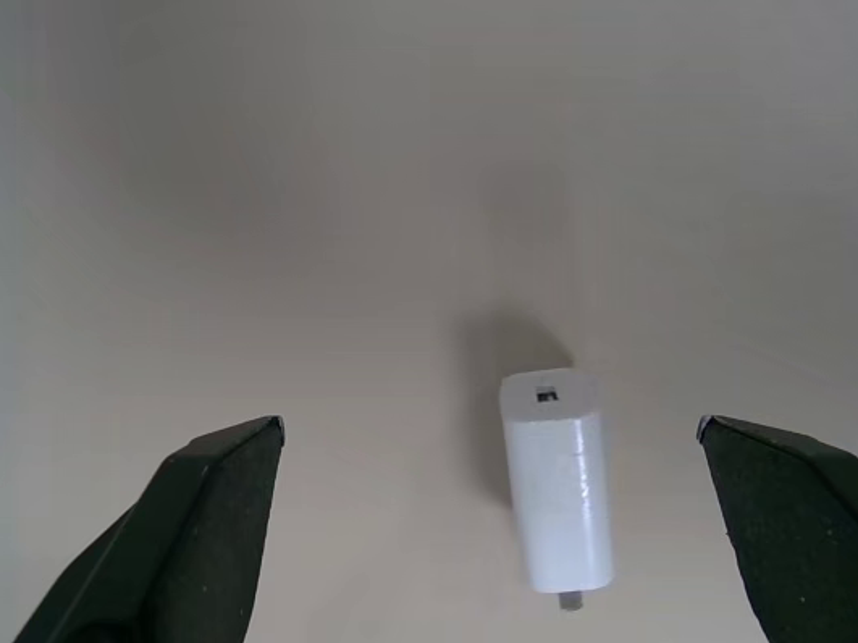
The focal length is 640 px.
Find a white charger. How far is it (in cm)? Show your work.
Position in the image: (550, 407)
Endpoints: (546, 370), (570, 609)
Apparent size = sqrt((570 - 546)^2 + (609 - 370)^2) = 240 px
True size ≈ 5.8 cm
Depth = focal length * true size / apparent size = 640 * 5.8 / 240 = 15.5 cm
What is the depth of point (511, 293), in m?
0.163
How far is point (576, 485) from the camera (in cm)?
14.5
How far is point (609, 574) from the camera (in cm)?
15.4
